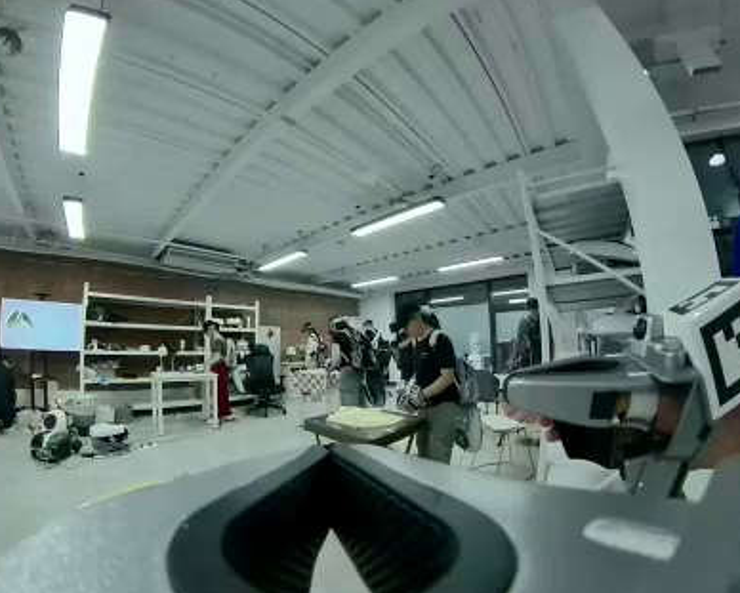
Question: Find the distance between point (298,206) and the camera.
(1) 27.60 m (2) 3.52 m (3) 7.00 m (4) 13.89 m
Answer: 2

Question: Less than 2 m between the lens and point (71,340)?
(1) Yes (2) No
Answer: 2

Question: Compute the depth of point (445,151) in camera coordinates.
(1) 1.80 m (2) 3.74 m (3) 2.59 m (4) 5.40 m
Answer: 3

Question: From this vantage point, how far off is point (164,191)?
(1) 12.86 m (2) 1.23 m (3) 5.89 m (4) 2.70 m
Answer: 4

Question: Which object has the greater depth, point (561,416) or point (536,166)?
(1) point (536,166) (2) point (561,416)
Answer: 1

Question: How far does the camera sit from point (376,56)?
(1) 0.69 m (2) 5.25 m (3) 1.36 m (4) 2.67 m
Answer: 3

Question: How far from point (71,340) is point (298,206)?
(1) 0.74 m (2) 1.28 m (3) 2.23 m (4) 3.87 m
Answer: 4

